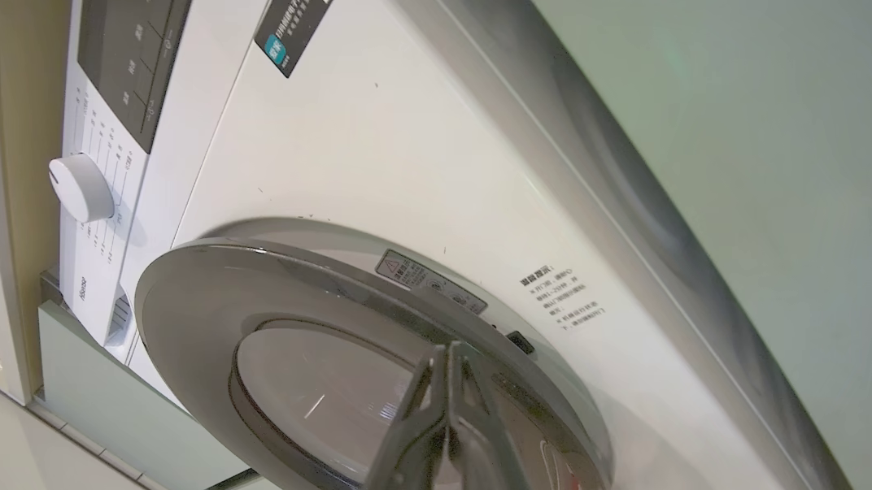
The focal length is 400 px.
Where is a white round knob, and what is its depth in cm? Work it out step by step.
Pixel: (80, 188)
Edge pixels: (71, 154), (93, 221)
Size in the image = √((93 − 71)² + (221 − 154)²) = 71 px
Actual size ≈ 5.4 cm
Distance from the camera = focal length × actual size / size in the image = 400 × 5.4 / 71 = 30.4 cm
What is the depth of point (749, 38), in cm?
14.8
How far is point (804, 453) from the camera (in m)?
0.28
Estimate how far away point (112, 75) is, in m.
0.25
